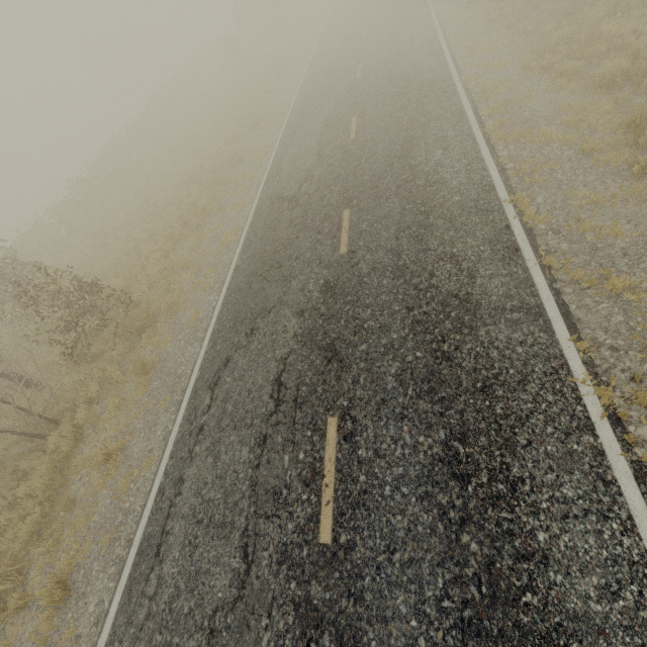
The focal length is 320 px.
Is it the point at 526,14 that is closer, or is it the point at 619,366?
the point at 619,366

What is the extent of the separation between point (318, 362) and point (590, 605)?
4.57 meters

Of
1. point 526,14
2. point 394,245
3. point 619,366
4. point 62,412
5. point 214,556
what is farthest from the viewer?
point 526,14

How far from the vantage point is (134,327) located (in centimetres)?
975

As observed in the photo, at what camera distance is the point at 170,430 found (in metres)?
7.05

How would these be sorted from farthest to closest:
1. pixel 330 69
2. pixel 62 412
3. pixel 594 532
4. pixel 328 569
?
pixel 330 69 > pixel 62 412 > pixel 328 569 > pixel 594 532

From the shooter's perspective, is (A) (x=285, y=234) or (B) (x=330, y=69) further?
(B) (x=330, y=69)

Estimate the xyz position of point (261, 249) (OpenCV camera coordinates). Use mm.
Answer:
(-1836, -2195, 9555)

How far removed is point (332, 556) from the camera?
14.1 ft

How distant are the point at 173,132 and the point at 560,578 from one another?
95.9ft

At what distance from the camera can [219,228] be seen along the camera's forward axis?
39.1 ft

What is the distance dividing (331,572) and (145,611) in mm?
3106

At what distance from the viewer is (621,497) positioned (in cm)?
364

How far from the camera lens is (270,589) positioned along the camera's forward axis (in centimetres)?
436

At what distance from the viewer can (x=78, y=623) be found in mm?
5418

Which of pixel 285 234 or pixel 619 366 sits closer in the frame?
pixel 619 366

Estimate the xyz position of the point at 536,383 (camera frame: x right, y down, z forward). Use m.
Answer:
(3.04, 0.86, 4.62)

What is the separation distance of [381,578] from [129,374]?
26.2 ft

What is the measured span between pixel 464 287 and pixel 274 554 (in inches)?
210

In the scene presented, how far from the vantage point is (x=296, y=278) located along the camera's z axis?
8016mm

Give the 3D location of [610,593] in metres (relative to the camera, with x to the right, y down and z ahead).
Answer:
(2.88, 2.72, 3.26)

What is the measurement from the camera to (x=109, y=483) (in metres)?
6.91

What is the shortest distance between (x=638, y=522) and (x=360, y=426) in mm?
3314
